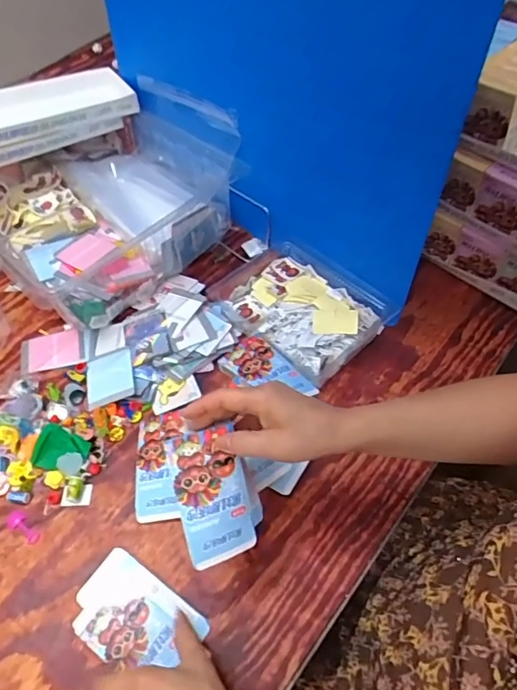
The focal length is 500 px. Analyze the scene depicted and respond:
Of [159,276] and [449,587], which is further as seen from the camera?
[159,276]

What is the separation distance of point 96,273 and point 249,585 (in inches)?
17.90

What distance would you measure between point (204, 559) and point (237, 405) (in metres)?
0.147

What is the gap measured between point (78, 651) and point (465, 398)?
44.3 centimetres

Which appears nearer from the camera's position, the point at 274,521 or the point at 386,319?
the point at 274,521

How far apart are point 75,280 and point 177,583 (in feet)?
1.390

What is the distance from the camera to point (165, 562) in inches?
21.27

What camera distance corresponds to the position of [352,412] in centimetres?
44.7

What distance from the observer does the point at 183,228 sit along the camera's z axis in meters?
0.732

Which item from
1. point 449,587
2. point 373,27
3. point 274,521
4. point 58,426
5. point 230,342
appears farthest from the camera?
point 230,342

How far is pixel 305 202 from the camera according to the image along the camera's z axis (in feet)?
2.218

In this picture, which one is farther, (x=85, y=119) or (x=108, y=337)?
(x=85, y=119)

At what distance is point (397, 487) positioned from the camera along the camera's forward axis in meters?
0.576

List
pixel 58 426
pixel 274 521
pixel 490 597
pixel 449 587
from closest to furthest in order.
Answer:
pixel 490 597
pixel 449 587
pixel 274 521
pixel 58 426

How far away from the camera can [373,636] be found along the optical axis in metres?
0.482

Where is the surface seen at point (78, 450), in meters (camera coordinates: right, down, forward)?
(-0.216, 0.127, 0.602)

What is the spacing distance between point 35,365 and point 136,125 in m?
0.467

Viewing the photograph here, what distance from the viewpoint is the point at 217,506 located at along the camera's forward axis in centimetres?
46.1

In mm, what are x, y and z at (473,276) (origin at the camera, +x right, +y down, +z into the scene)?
(309, -99, 720)

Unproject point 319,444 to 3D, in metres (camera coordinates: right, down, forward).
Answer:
(0.053, 0.087, 0.437)

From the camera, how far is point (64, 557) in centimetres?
54.5

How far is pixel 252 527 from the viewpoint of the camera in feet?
1.565

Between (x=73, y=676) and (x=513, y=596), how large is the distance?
413 mm
